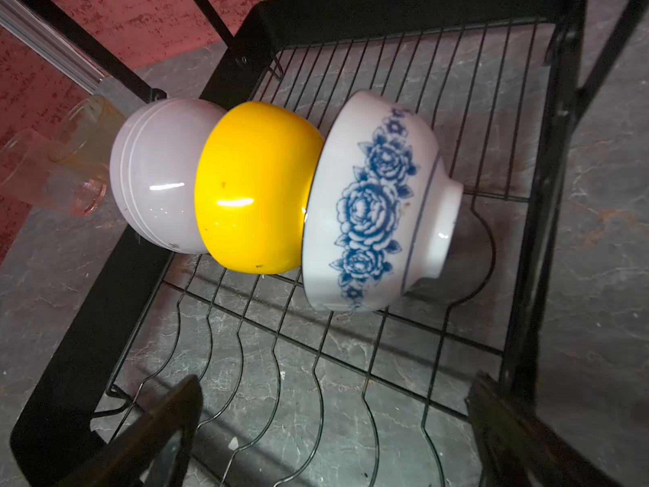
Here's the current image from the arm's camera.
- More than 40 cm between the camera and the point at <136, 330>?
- No.
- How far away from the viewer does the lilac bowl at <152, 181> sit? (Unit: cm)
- 17.3 cm.
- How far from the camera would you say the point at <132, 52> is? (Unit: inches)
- 20.6 in.
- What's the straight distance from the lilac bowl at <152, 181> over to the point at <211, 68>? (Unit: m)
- 0.327 m.
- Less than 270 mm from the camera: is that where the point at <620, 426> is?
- Yes.
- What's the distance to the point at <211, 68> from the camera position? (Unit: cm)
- 41.3 cm.
